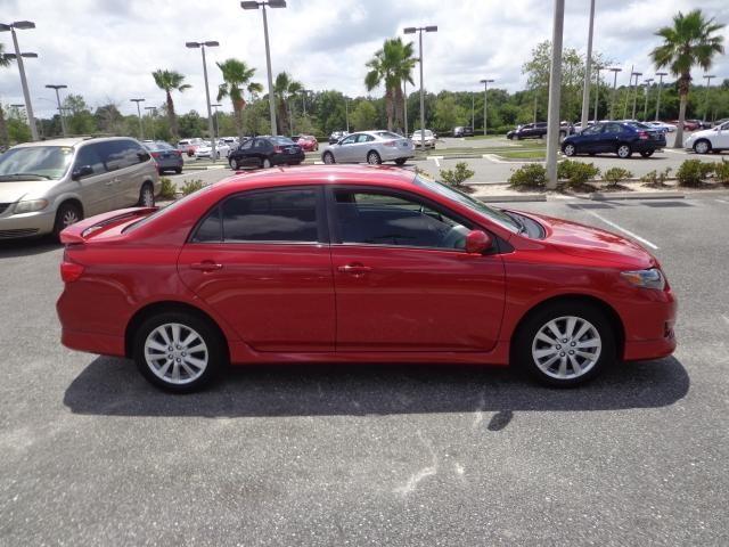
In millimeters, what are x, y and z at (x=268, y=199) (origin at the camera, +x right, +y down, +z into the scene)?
(-664, -507, 3809)

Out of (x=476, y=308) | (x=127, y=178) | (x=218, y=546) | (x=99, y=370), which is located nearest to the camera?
(x=218, y=546)

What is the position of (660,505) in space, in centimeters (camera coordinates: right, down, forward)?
(143, 112, 268)

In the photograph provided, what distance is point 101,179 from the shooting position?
399 inches

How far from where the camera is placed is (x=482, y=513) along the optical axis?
266 centimetres

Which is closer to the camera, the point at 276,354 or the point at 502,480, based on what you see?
the point at 502,480

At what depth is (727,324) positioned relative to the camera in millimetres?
4930

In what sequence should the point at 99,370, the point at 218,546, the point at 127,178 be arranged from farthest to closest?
the point at 127,178 > the point at 99,370 > the point at 218,546

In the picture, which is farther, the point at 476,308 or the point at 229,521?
the point at 476,308

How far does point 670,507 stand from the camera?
8.73 feet

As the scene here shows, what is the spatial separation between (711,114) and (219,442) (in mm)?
95151

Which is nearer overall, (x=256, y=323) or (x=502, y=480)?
(x=502, y=480)

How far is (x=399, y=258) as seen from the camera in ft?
11.9

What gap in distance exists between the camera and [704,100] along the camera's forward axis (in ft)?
252

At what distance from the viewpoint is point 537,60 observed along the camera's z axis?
112ft

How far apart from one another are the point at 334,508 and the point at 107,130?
76198 millimetres

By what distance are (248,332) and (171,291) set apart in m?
0.58

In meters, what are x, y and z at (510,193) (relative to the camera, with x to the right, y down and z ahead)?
(3.41, -1.87, 12.88)

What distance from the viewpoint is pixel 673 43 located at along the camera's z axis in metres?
26.2

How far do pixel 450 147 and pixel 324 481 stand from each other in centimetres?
4059

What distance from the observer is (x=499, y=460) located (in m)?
3.07

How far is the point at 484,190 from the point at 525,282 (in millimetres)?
10185

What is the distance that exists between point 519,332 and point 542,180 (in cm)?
1027
